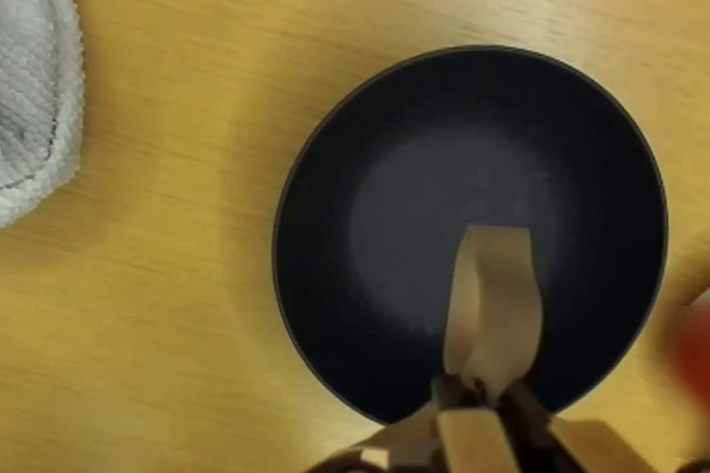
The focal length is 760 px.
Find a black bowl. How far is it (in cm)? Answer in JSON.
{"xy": [478, 138], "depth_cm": 36.3}
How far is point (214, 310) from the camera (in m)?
0.39
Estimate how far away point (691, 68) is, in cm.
37.1
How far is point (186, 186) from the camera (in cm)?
37.0
